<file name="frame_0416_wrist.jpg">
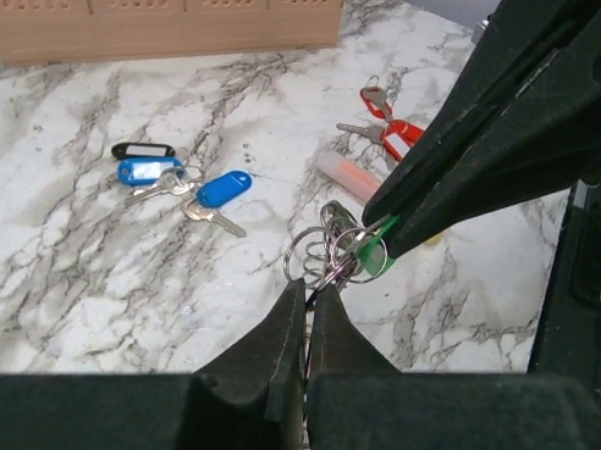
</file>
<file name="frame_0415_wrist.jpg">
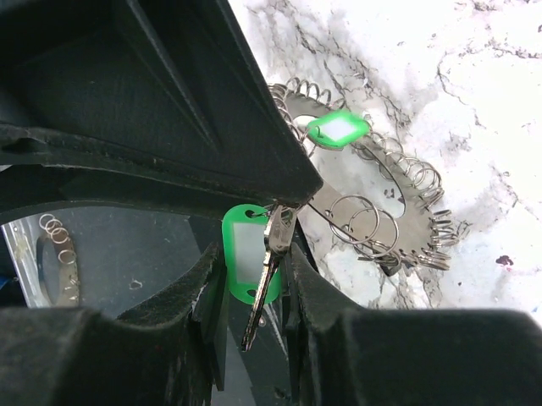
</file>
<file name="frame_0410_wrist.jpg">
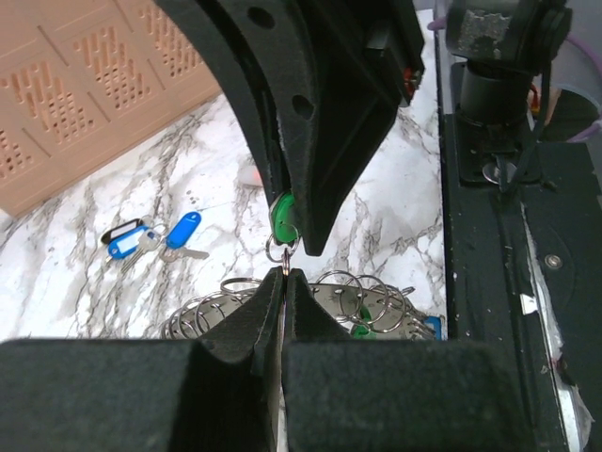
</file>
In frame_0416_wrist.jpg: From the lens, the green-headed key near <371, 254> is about 0.16 m away.
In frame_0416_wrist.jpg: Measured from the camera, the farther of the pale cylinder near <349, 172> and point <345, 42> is point <345, 42>.
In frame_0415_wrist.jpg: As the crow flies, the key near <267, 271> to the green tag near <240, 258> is 0.01 m.
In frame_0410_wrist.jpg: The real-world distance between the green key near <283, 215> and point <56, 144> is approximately 0.41 m.
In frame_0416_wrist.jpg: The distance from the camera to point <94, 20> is 0.44 m.
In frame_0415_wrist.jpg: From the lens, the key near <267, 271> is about 0.12 m away.
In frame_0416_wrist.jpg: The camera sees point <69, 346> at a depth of 0.29 m.
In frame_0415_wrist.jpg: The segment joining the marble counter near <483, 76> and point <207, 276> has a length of 0.23 m.
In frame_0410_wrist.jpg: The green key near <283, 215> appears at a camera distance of 0.16 m.
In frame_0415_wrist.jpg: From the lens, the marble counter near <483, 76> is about 0.22 m away.
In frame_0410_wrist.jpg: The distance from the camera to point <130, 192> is 0.44 m.
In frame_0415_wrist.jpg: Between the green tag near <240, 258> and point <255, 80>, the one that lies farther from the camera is the green tag near <240, 258>.
